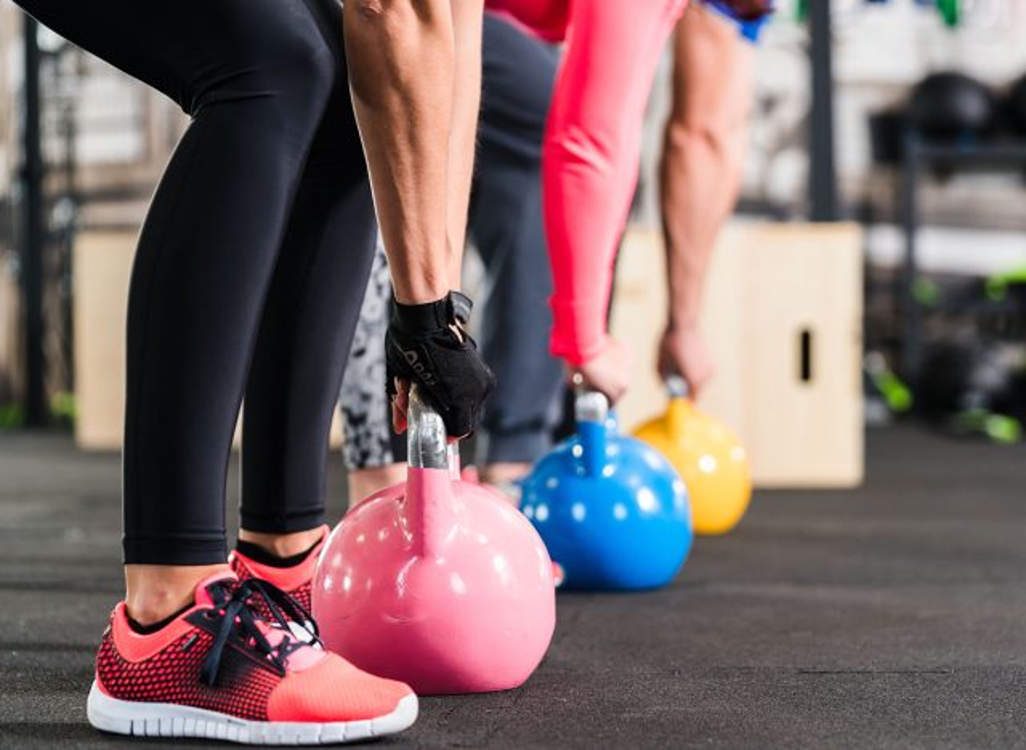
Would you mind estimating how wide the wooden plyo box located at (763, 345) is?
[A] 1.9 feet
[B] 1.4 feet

A

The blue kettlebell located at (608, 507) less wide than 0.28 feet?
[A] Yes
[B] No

B

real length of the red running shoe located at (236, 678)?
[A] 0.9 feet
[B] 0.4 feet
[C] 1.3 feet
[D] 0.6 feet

A

